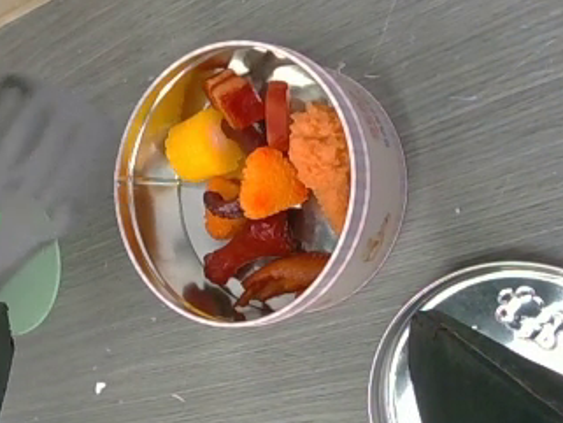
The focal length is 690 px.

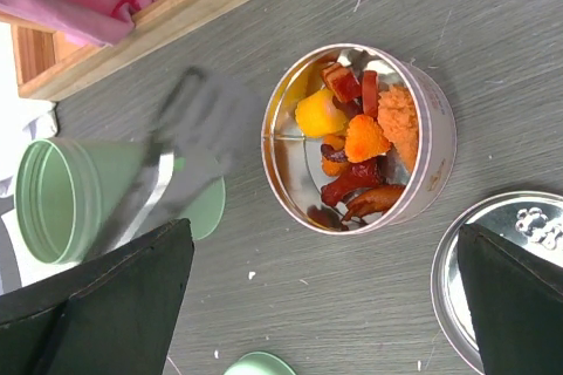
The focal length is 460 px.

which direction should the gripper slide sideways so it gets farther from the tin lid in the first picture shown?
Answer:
left
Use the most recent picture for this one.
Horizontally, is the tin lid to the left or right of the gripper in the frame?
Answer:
right
